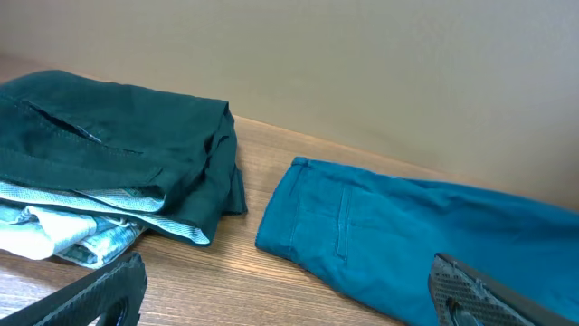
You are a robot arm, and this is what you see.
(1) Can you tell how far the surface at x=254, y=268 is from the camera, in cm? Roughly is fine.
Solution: 30 cm
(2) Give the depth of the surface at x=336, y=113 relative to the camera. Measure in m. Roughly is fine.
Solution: 0.61 m
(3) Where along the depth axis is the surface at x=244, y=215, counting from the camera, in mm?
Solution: 361 mm
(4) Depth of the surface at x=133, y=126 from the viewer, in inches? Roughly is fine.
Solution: 14 in
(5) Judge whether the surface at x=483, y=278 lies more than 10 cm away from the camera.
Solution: no
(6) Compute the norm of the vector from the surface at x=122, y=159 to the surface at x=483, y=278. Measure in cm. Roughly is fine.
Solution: 30 cm
